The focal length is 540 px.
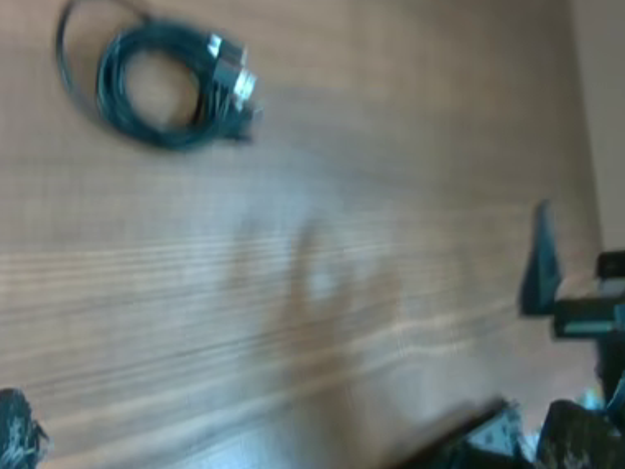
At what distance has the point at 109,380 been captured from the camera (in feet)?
1.042

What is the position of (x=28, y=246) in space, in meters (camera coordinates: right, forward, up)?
(-0.160, 0.293, -0.006)

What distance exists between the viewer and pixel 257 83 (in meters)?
0.418

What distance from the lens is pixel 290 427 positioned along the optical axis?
1.354ft

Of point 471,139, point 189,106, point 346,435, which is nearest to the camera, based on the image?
point 189,106

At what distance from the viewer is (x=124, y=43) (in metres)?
0.334

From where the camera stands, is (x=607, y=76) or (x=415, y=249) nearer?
(x=415, y=249)

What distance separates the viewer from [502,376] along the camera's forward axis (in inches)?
25.25

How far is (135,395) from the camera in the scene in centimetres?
32.8

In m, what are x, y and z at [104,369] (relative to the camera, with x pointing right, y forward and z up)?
(-0.126, 0.317, -0.081)

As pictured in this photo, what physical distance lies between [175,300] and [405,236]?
0.261 metres

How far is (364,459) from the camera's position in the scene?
1.533 ft

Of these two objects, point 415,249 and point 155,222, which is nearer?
point 155,222

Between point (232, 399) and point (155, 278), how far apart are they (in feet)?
0.343

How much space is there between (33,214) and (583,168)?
0.832 metres

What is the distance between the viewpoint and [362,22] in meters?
0.518

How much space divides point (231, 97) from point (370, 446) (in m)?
0.320

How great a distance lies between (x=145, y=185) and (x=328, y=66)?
21.5 centimetres

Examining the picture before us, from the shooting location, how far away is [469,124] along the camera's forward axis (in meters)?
0.639

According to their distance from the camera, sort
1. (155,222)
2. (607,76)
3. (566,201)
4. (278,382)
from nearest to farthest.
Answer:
(155,222)
(278,382)
(566,201)
(607,76)

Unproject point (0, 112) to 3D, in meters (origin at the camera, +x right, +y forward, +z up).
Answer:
(-0.173, 0.288, 0.068)

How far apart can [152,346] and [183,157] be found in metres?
0.129

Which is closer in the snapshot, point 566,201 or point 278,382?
point 278,382
